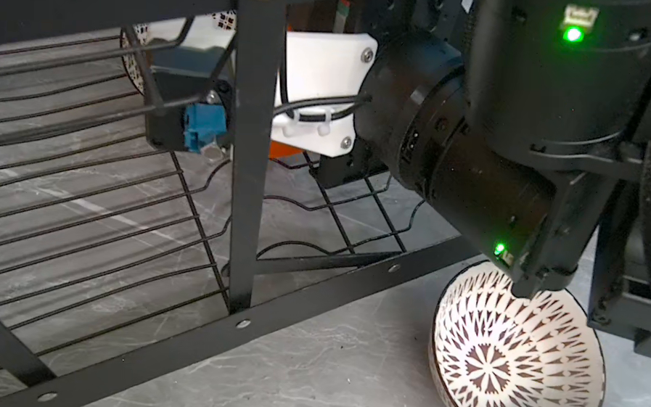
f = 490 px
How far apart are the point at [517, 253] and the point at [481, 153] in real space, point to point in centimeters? 3.8
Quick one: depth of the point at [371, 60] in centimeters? 21.8
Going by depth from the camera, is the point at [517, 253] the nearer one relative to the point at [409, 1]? yes
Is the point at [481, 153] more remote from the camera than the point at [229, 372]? no
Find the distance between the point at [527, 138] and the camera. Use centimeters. 14.9
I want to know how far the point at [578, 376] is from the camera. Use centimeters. 29.6
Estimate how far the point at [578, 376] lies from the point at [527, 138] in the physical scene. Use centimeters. 21.7
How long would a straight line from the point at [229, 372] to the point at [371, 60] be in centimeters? 19.8
